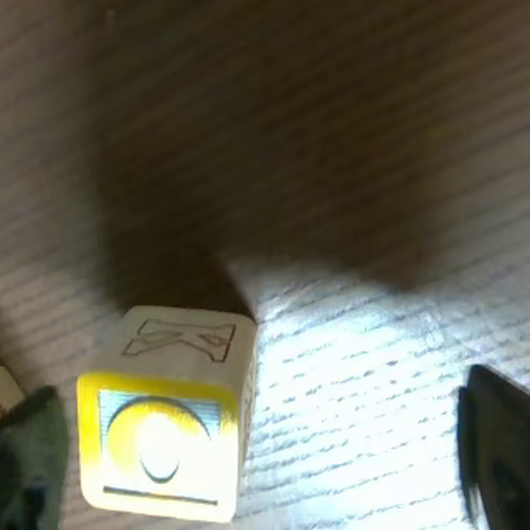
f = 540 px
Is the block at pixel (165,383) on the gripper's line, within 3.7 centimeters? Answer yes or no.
yes
